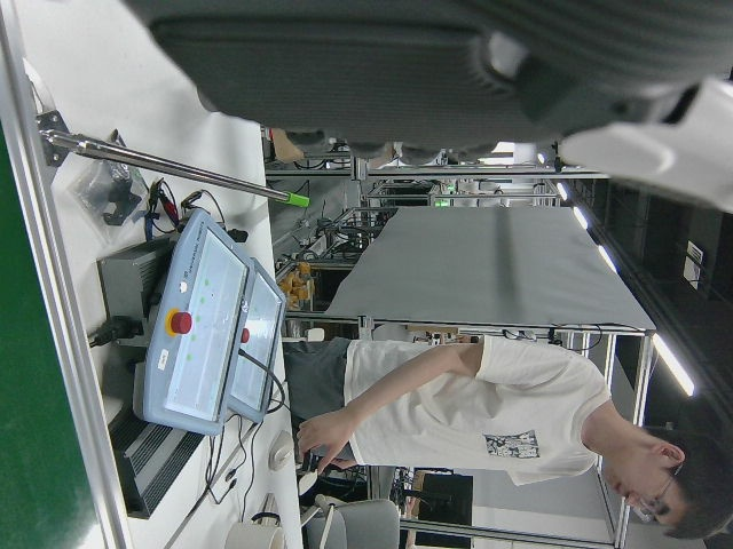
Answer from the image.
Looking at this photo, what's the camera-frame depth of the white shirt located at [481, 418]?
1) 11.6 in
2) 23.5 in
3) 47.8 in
3

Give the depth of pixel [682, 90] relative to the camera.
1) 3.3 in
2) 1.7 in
1

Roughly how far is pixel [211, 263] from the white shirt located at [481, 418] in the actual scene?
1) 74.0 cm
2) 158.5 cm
1

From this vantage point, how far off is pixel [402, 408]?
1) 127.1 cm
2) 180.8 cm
1

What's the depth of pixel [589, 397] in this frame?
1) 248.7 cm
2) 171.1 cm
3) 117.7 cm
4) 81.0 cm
3

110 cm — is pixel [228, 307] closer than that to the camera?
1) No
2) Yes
2

